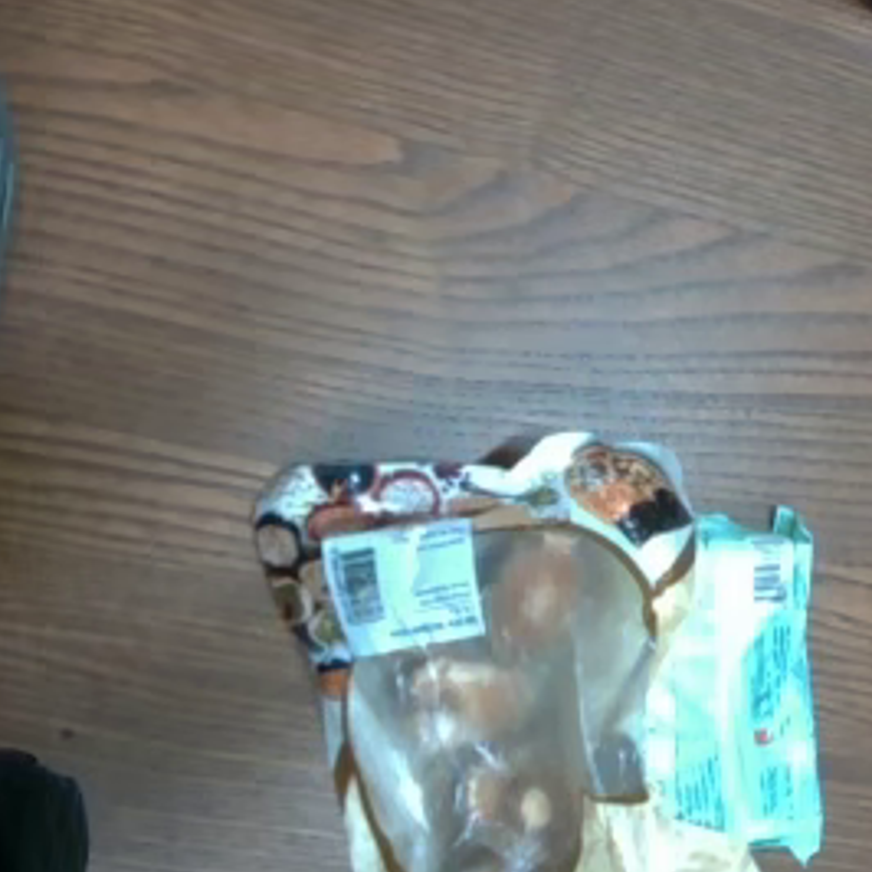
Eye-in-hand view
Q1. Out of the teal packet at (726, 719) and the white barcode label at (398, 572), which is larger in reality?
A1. The teal packet

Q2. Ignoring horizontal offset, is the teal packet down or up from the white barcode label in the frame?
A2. Down

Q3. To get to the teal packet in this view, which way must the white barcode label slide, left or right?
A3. Right

